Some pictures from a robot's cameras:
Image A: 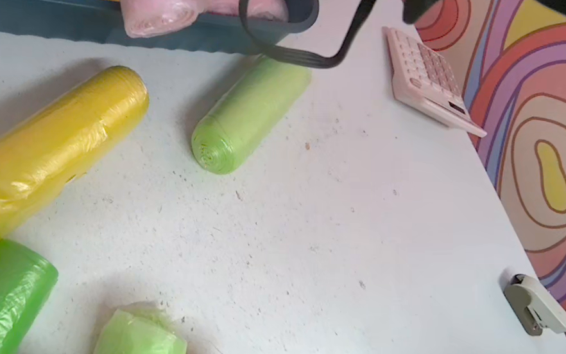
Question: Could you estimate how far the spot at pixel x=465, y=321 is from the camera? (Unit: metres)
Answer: 0.528

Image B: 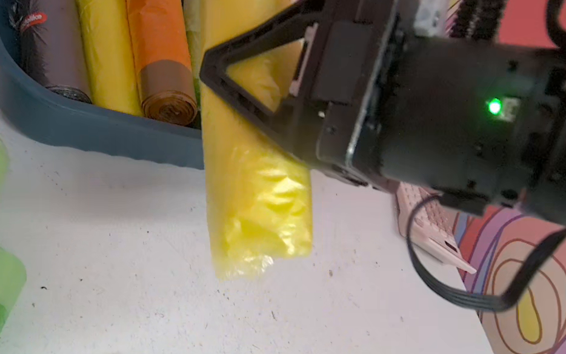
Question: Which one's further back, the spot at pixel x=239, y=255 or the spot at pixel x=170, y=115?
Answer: spot at pixel x=170, y=115

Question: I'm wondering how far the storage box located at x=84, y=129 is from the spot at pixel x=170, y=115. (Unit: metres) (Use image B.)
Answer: 0.073

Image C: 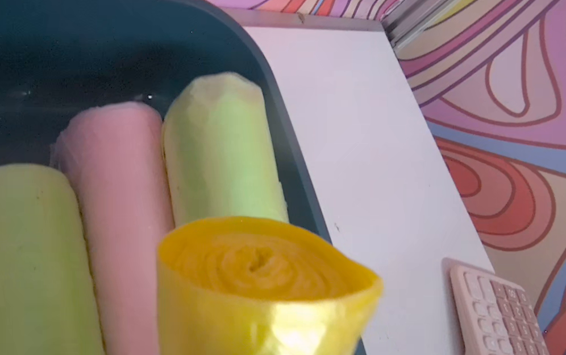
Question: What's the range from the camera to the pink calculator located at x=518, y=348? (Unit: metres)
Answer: 0.372

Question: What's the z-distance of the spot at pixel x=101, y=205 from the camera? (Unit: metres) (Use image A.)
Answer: 0.300

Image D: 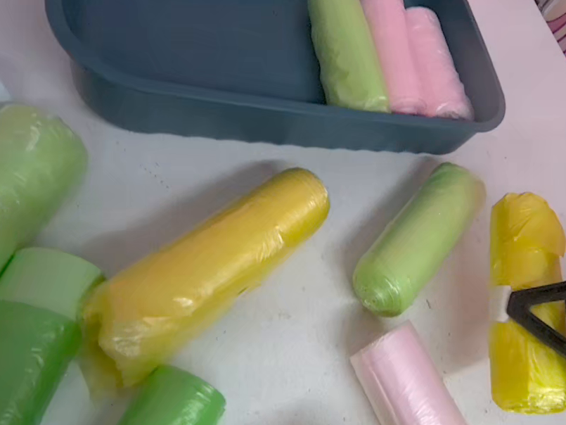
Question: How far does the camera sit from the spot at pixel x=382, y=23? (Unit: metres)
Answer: 0.437

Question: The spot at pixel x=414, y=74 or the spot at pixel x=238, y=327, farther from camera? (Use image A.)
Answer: spot at pixel x=414, y=74

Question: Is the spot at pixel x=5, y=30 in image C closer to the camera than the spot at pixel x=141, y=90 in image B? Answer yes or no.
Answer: yes

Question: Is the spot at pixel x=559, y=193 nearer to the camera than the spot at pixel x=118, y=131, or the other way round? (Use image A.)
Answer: spot at pixel x=118, y=131

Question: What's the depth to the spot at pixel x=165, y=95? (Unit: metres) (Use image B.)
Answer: 0.316

